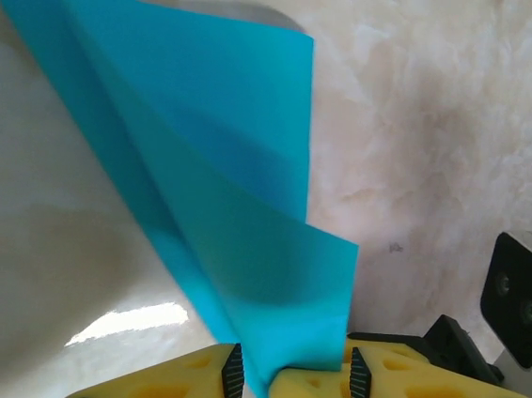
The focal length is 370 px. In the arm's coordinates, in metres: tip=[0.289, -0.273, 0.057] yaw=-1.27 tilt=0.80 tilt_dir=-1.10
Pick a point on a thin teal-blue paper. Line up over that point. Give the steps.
Thin teal-blue paper: pixel (189, 103)
Spot straight below the gripper: (211, 305)
Offset right in the image ≈ -0.002 m
Offset up in the image ≈ 0.062 m
Image right, in the arm's axes = (cos(yaw), sin(yaw)) = (cos(-1.27), sin(-1.27)) = (0.296, -0.955)
Image up, in the arm's axes = (-sin(yaw), cos(yaw)) = (0.955, 0.296)
Move = offset right · image right + offset up · image up = -0.002 · (0.296, -0.955) + 0.062 · (0.955, 0.296) = (0.059, 0.020) m
Target = tip + move = (0.289, -0.273) + (0.059, 0.020) = (0.348, -0.253) m
Distance to move = √(0.059² + 0.020²) = 0.062 m
Lined up before the move (within 0.02 m)? 0.062 ≥ 0.02, so no
